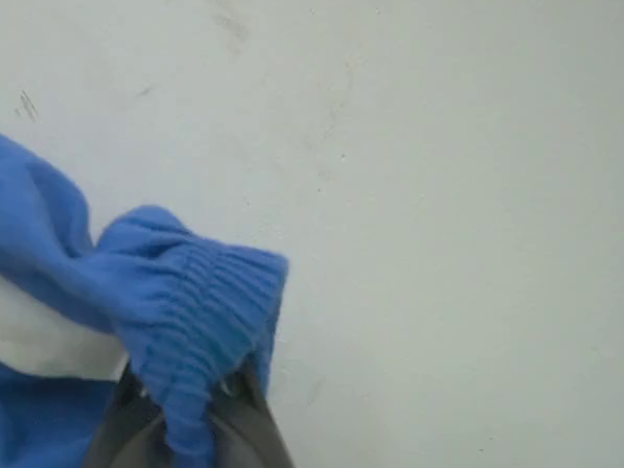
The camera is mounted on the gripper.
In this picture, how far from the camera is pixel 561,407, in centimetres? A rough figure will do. 19 centimetres
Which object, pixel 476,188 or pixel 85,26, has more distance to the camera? pixel 85,26
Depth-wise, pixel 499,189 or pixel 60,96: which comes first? pixel 499,189
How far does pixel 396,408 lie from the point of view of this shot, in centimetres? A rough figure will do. 20 centimetres
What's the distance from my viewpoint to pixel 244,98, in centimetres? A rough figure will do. 21 centimetres
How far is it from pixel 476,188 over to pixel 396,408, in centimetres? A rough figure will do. 8 centimetres
